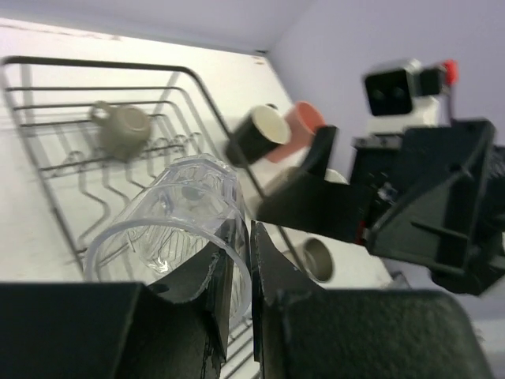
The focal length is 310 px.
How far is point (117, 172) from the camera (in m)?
0.438
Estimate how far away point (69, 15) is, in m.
0.517
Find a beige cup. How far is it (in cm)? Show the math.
Pixel: (125, 133)
Opposite edges: (89, 114), (146, 142)
Span in pixels = √((146 − 89)² + (142 − 114)²) = 64 px
Actual span ≈ 8.2 cm
Distance = focal length × actual span / span in pixels = 310 × 8.2 / 64 = 39.7 cm
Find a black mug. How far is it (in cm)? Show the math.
Pixel: (263, 129)
Opposite edges: (224, 152), (283, 117)
Span in pixels = √((283 − 224)² + (152 − 117)²) = 69 px
Actual span ≈ 12.8 cm
Distance = focal length × actual span / span in pixels = 310 × 12.8 / 69 = 57.5 cm
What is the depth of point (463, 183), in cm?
19.1
